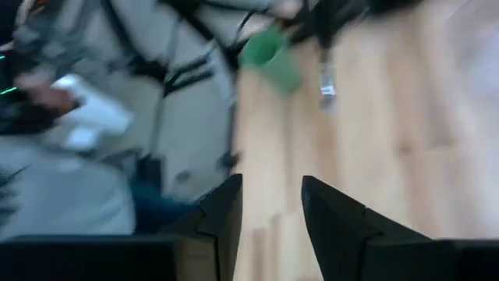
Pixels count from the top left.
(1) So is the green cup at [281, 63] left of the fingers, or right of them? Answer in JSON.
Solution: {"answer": "right"}
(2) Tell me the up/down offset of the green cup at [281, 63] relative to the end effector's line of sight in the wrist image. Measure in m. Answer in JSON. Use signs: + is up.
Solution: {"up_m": 0.027}
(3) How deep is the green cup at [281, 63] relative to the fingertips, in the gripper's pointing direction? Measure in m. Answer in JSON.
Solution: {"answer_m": 0.391}
